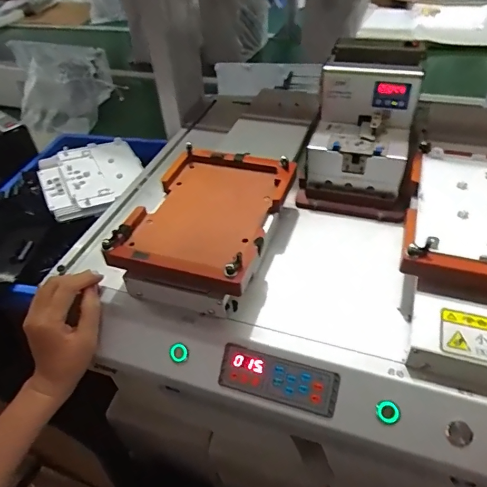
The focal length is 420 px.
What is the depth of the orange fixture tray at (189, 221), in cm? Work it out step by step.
Edges: (106, 263), (295, 163)
Physical size ≈ 26.2 cm
Apparent size = √((295 - 106)² + (263 - 163)²) = 214 px
Depth = focal length × physical size / apparent size = 420 × 26.2 / 214 = 51.4 cm
